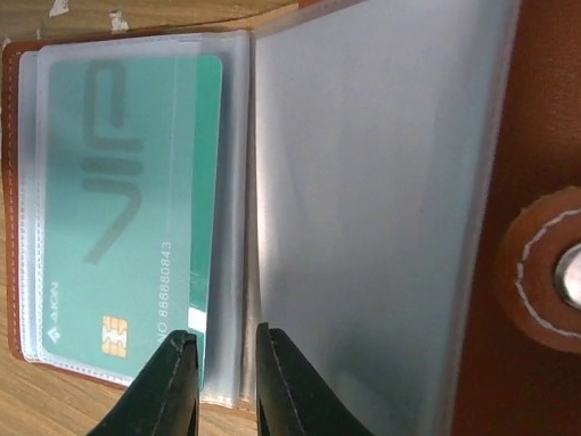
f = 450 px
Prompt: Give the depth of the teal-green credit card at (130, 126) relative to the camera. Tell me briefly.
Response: The teal-green credit card at (130, 126) has a depth from the camera of 4.6 inches.

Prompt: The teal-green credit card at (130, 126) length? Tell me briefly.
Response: The estimated length of the teal-green credit card at (130, 126) is 3.4 inches.

